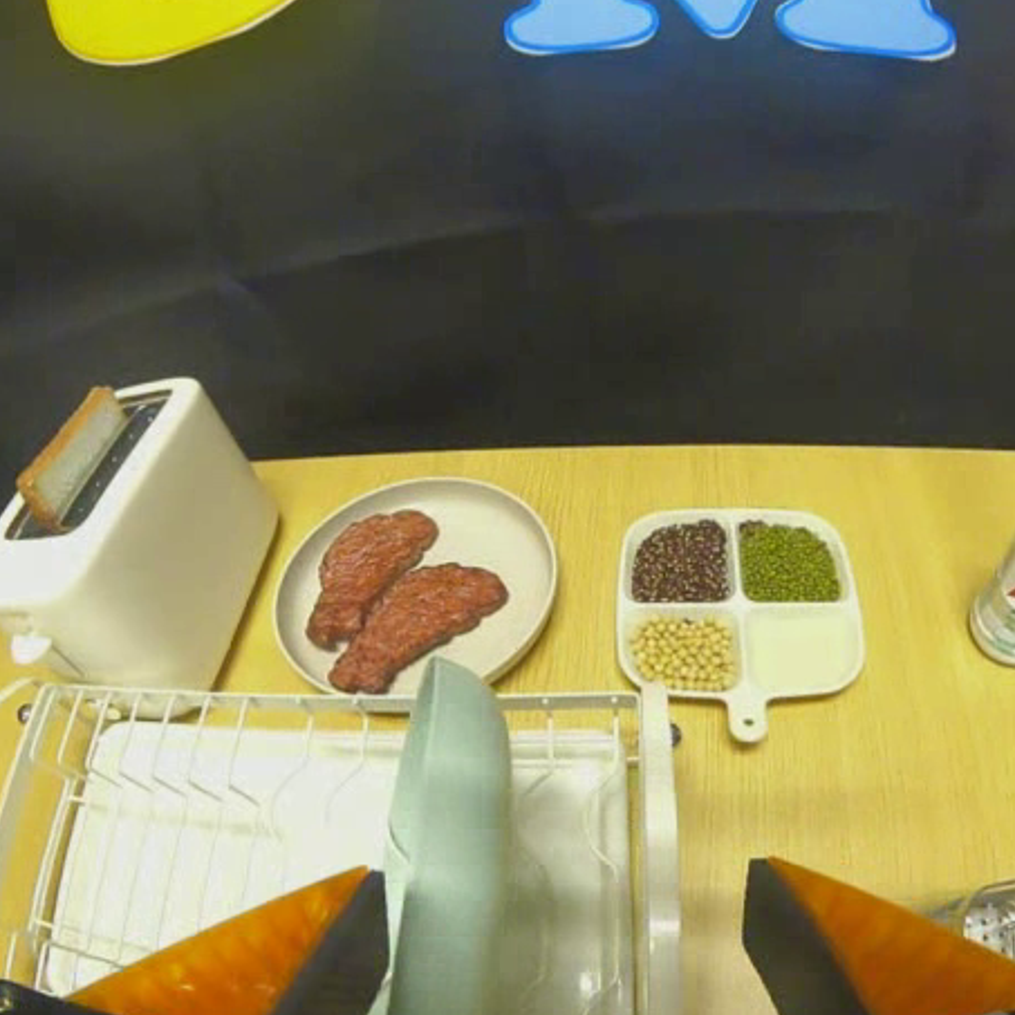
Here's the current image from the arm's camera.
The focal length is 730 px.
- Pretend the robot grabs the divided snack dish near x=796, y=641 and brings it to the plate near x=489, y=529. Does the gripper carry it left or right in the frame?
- Left
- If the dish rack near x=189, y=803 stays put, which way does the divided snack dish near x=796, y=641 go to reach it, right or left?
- Left
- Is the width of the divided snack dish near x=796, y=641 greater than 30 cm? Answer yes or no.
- No
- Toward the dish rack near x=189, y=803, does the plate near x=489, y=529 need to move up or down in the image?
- Down
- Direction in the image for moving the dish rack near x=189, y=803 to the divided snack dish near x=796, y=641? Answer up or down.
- Up
